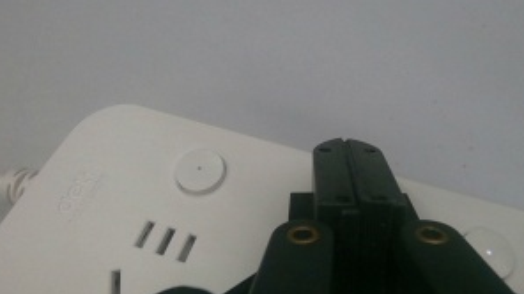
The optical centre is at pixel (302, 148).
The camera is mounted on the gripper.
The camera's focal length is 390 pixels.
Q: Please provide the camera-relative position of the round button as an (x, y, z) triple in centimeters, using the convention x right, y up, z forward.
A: [-3.0, -0.7, 11.3]
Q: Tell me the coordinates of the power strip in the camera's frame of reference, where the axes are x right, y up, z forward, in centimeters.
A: [-5.5, -2.0, 10.6]
